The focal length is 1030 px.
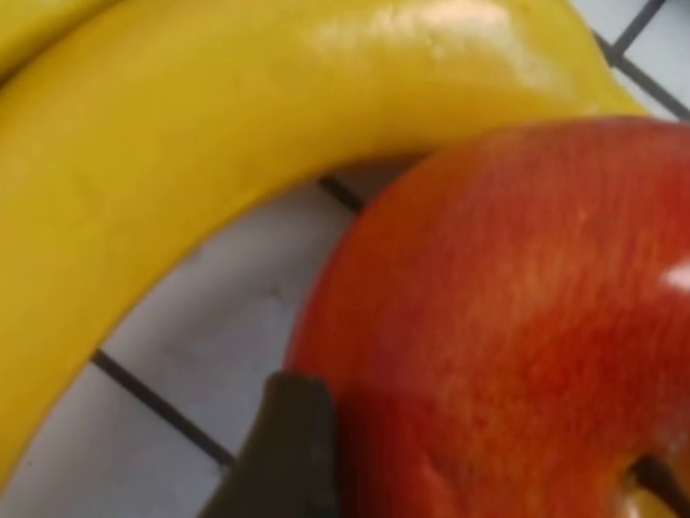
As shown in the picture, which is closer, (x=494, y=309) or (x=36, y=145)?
(x=494, y=309)

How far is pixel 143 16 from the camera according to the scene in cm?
14.7

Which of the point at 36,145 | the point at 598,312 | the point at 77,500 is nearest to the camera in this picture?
the point at 598,312

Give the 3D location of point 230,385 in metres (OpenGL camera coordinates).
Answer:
(-0.020, -0.022, -0.177)

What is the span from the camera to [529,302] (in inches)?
3.83

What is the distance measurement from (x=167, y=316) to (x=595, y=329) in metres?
0.095

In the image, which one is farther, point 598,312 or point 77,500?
point 77,500

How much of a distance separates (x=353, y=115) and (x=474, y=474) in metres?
0.069

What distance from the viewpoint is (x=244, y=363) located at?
177mm

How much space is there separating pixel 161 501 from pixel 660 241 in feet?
0.357

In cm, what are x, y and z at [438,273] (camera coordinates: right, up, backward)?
(0.9, -0.1, -10.1)

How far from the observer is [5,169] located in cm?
14.2

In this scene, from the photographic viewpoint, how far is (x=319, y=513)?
0.269 ft

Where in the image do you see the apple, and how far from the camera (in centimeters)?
[573, 379], 9.7 centimeters

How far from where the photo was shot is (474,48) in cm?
14.9

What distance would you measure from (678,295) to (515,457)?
0.82 inches

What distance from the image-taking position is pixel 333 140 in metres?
0.152

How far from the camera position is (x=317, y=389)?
107mm
